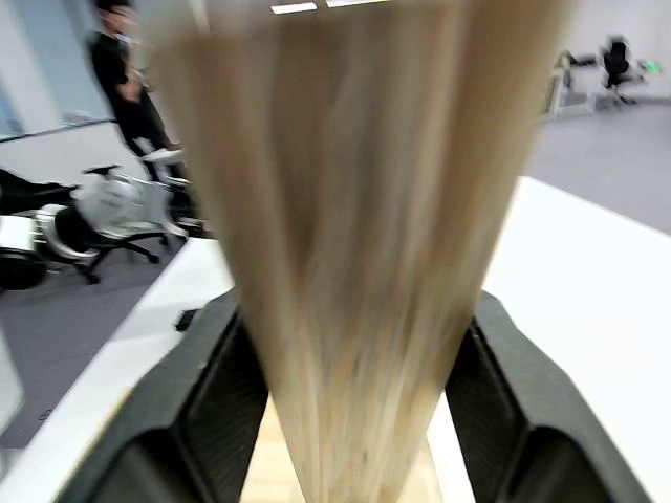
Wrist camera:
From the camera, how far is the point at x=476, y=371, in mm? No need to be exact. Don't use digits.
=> Sixty millimetres.
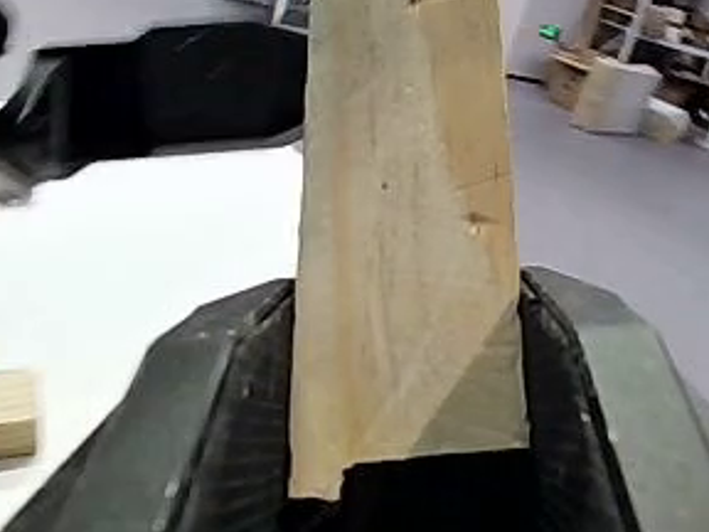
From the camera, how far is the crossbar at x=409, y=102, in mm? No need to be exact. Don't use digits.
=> One hundred four millimetres.
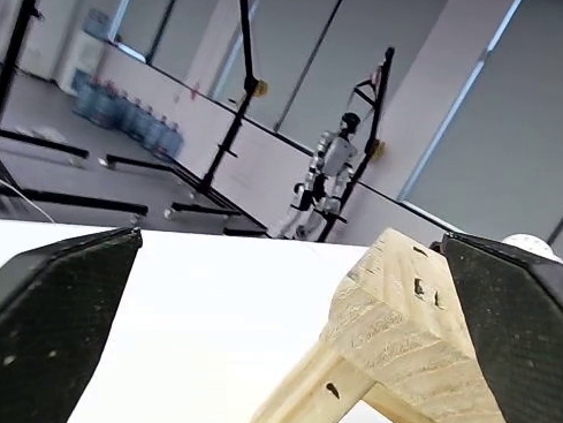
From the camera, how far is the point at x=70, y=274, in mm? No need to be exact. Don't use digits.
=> Seventy-two millimetres.
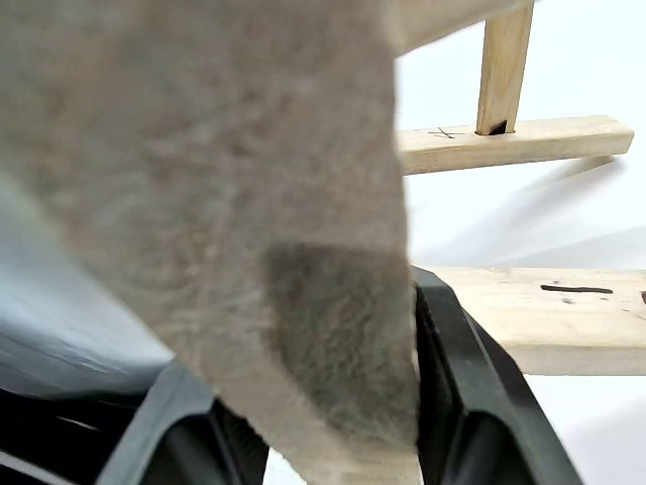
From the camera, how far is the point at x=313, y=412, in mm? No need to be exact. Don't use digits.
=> Sixty millimetres.
